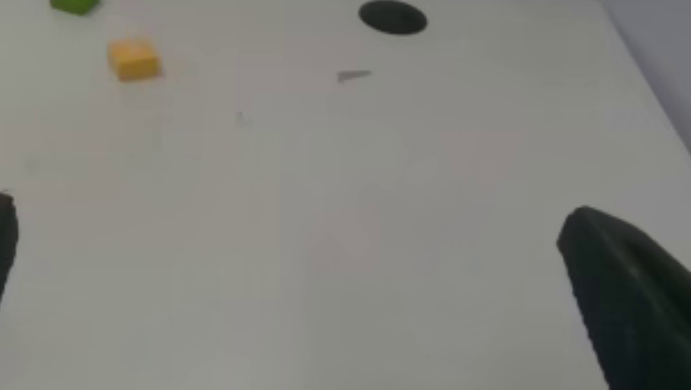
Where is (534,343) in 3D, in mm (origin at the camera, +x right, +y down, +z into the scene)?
(100, 80, 410)

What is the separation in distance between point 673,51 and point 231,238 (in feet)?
1.331

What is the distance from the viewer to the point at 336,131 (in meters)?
0.526

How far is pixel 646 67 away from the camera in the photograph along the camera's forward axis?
671 millimetres

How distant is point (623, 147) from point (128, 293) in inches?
14.64

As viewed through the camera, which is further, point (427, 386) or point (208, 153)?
point (208, 153)

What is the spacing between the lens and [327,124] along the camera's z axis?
20.90 inches

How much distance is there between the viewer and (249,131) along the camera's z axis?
0.509 metres

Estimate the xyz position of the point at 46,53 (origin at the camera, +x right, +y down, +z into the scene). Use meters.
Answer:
(-0.224, -0.107, 0.538)

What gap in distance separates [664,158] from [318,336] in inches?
12.36

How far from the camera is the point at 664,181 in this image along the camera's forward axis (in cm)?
54.5

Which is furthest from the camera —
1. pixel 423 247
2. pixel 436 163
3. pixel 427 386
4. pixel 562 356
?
pixel 436 163

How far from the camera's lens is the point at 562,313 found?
43.1 centimetres

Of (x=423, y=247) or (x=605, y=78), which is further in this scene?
(x=605, y=78)

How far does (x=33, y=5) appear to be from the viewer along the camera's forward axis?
587 millimetres

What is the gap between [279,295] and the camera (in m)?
0.402

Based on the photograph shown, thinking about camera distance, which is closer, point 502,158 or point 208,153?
point 208,153

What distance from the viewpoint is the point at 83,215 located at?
1.379ft

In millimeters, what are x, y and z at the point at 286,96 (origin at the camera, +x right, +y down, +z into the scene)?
(-45, -71, 547)

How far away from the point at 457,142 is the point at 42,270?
29.7cm

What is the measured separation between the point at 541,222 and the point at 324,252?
146 millimetres

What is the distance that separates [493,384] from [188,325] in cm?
15.8

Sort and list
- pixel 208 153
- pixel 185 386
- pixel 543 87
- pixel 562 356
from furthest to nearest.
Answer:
1. pixel 543 87
2. pixel 208 153
3. pixel 562 356
4. pixel 185 386
